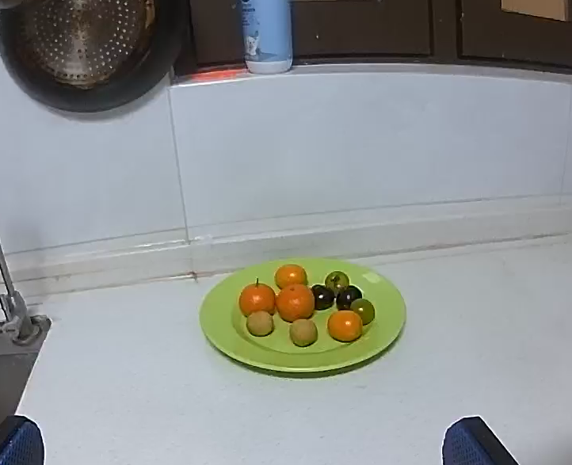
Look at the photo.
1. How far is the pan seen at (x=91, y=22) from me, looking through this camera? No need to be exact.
The pan seen at (x=91, y=22) sits about 46 cm away.
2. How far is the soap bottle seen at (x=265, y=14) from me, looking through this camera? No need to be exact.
The soap bottle seen at (x=265, y=14) sits about 54 cm away.
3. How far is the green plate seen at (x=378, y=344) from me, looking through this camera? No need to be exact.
The green plate seen at (x=378, y=344) sits about 45 cm away.
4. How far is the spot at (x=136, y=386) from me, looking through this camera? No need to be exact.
The spot at (x=136, y=386) sits about 43 cm away.
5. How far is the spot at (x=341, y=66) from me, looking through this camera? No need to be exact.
The spot at (x=341, y=66) sits about 61 cm away.
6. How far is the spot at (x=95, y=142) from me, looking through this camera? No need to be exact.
The spot at (x=95, y=142) sits about 55 cm away.
